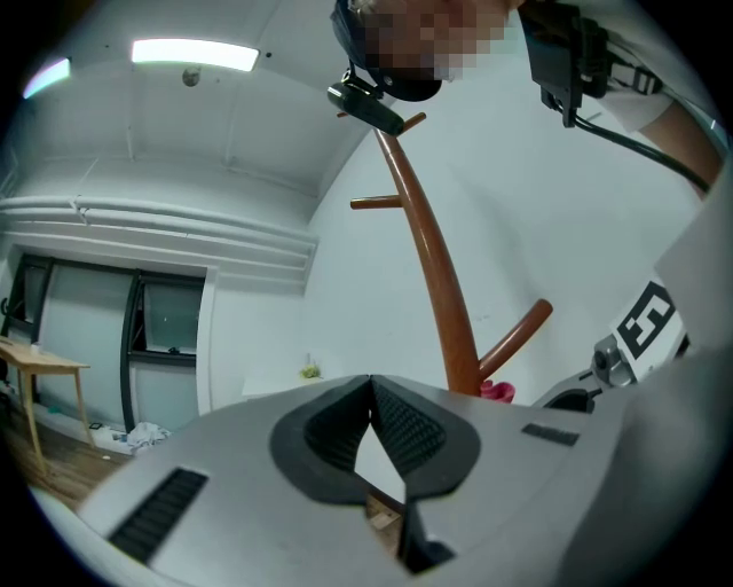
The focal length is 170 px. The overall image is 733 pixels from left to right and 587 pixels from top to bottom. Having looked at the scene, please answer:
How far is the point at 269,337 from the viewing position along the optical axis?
1717mm

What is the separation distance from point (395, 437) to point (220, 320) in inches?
83.19

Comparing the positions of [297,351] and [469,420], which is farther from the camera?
[297,351]

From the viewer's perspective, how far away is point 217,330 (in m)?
1.439

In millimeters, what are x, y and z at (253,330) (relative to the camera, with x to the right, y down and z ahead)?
(-1225, 402, 1650)

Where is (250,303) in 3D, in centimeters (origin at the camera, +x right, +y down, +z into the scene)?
(-131.1, 10.8, 172.2)

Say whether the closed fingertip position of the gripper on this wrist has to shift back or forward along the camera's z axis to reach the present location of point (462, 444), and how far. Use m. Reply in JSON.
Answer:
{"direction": "back", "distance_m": 0.067}

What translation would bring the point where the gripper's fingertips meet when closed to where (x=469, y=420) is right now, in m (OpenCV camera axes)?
(0.032, -0.003, -0.057)

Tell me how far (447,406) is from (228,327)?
2104 millimetres

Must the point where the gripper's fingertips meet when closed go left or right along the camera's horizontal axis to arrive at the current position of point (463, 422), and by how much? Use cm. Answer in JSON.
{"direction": "right", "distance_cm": 2.9}

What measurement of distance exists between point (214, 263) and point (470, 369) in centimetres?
232.8

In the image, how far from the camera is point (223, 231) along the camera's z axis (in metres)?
1.331

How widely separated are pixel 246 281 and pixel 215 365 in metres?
0.968

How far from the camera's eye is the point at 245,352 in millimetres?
1532

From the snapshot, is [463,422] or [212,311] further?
[212,311]

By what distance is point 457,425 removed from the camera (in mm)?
51

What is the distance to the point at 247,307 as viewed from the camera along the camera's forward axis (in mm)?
1692

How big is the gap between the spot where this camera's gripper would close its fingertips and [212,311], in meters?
2.128

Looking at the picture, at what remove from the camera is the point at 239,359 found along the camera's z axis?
1.477 metres

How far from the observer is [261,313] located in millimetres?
1758

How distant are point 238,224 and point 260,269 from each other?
61.4 cm

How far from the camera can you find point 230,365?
1407 mm

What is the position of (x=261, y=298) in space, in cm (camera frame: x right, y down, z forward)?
(-121.4, 5.8, 181.0)

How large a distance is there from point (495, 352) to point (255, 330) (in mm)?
2061
